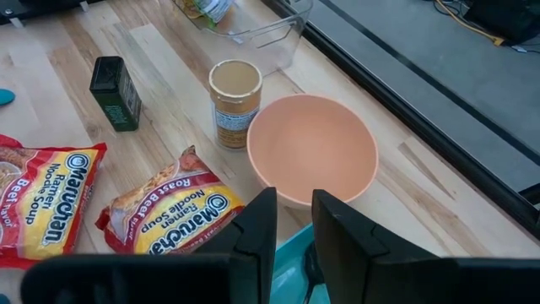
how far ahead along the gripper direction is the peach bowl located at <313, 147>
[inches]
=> About 10.1 in
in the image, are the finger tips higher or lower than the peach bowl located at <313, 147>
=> Lower
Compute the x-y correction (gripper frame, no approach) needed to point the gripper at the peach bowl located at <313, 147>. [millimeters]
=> Right 47 mm, then down 68 mm
